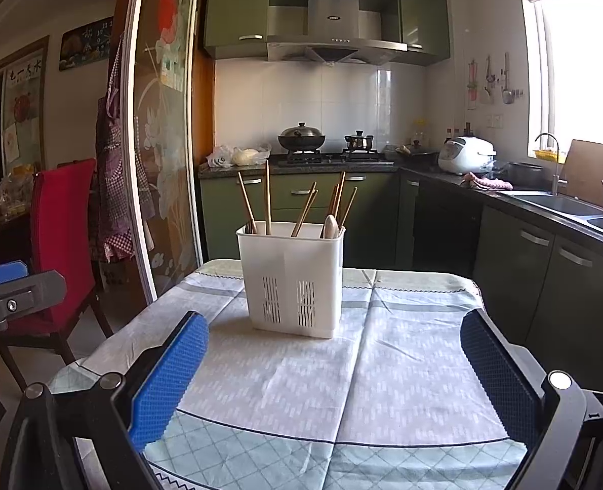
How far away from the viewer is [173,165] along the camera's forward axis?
4.657 feet

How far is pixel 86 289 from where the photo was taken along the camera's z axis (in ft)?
3.73

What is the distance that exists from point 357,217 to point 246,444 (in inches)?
70.52

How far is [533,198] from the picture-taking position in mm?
1022

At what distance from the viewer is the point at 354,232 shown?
6.587 feet

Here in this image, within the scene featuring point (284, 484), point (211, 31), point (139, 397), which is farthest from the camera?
point (211, 31)

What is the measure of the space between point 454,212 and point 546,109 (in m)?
0.89

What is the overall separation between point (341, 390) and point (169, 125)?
1390 millimetres

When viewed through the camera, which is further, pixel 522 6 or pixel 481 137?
pixel 481 137

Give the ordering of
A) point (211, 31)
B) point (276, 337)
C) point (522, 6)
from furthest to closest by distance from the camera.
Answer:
point (211, 31) > point (522, 6) > point (276, 337)

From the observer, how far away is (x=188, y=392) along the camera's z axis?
1.114ft

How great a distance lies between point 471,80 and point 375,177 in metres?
1.00

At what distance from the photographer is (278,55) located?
1943mm

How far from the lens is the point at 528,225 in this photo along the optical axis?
81.0 centimetres

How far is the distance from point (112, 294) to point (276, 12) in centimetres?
241.8

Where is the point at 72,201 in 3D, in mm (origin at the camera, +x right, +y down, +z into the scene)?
(-875, -150, 942)

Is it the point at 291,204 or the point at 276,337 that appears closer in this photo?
the point at 276,337

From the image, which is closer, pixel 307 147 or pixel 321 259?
pixel 321 259

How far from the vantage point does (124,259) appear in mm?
1393

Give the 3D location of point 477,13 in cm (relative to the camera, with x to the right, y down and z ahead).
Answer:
(115.3, -156.5, 141.6)

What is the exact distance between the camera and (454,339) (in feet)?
1.34

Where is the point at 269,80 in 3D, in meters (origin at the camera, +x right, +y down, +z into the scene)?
(-0.263, -1.234, 2.116)

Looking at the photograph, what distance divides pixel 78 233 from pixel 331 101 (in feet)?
6.37
